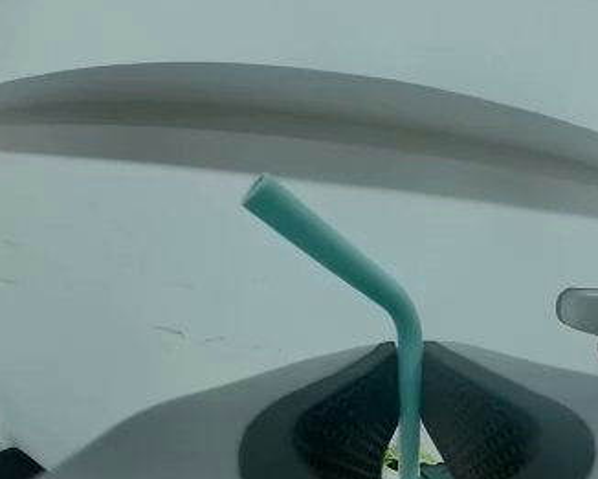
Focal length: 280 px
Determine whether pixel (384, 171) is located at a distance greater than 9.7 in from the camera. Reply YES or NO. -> YES.
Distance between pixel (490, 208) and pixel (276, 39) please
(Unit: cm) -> 57.1
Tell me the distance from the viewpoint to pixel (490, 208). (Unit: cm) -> 50.9
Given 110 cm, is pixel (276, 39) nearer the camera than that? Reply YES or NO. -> YES.
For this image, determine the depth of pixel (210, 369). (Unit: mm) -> 573
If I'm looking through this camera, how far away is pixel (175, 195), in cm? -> 63.1
